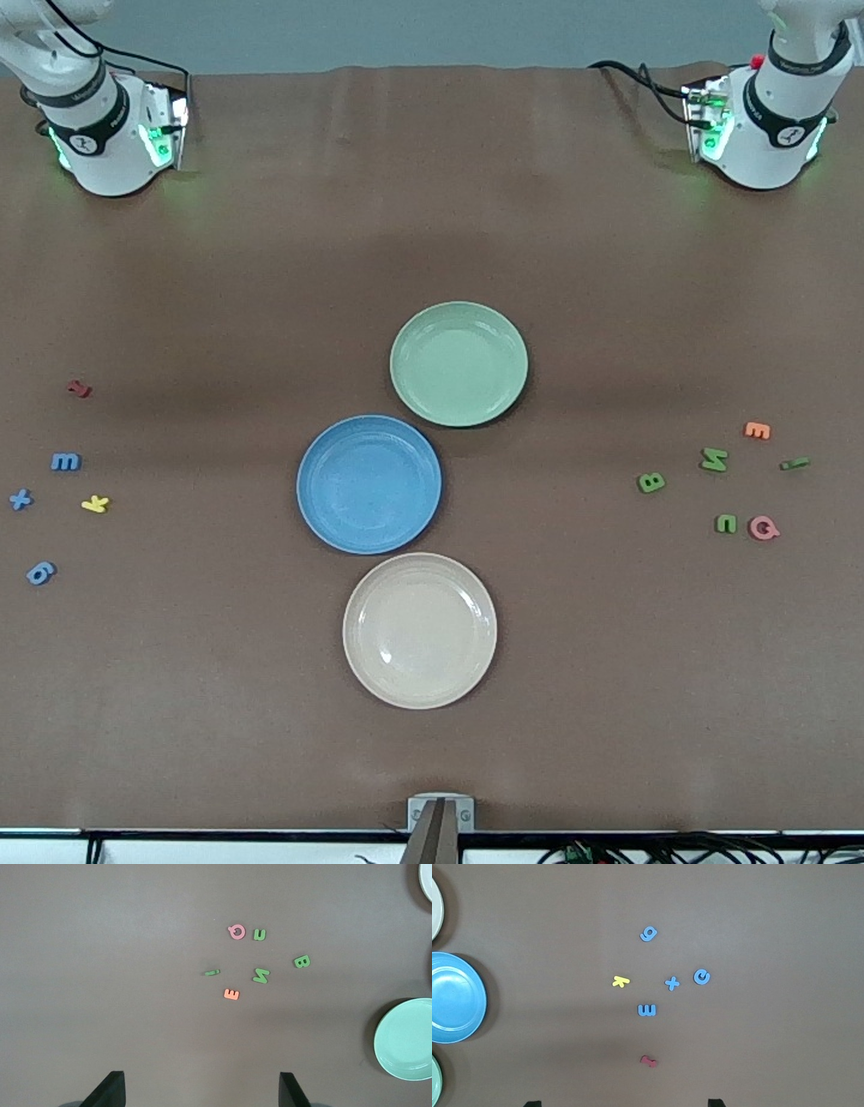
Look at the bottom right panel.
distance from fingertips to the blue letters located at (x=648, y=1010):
17.3 inches.
